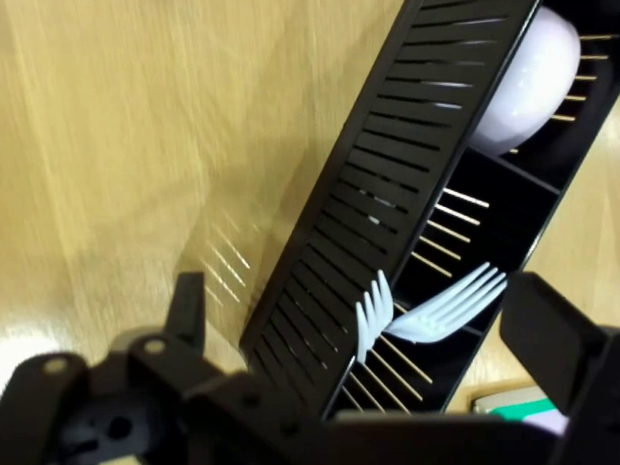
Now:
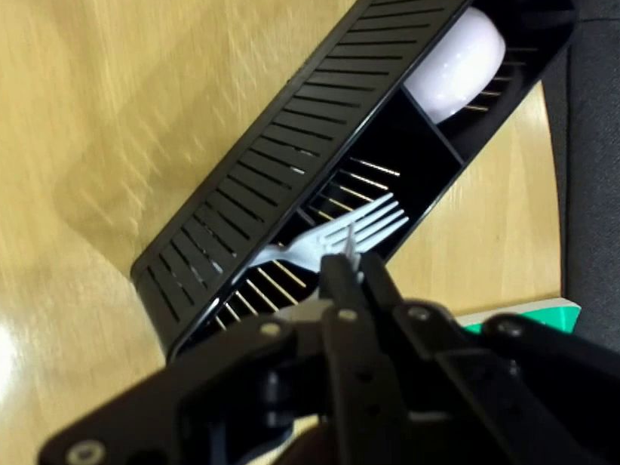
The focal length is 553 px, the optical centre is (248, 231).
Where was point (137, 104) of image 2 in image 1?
[223, 179]
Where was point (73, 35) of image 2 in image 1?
[165, 116]
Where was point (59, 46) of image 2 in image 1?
[151, 127]
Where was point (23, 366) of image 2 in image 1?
hidden
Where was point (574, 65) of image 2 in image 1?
out of view
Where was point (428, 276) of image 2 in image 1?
hidden
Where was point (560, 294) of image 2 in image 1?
out of view
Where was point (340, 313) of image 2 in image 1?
on the gripper
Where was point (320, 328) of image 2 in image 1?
on the gripper
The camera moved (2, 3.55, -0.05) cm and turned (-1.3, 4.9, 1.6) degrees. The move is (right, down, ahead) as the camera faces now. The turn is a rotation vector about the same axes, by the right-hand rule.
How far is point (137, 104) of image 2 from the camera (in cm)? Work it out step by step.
Same point in image 1: (223, 179)
Lens distortion: small
With the camera's turn undone = (223, 179) rotated by (1.3, -4.9, -1.6) degrees = (174, 167)
Shift in y = 167 - 104 = 63 px
Pixels from centre = 167 - 231 = -64 px
Depth = (focal length · move down - pixels from centre · move ahead) / shift = (553 · 3.55 - (-64) · (-0.05)) / 63 = (1963.15 - 3.2) / 63 = 1959.95 / 63 = 31.1 cm
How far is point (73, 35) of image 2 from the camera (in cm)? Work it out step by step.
Same point in image 1: (165, 116)
Lens distortion: small
With the camera's turn undone = (165, 116) rotated by (1.3, -4.9, -1.6) degrees = (112, 104)
Shift in y = 104 - 35 = 69 px
Pixels from centre = 104 - 231 = -127 px
Depth = (focal length · move down - pixels from centre · move ahead) / shift = (553 · 3.55 - (-127) · (-0.05)) / 69 = (1963.15 - 6.35) / 69 = 1956.8 / 69 = 28.4 cm
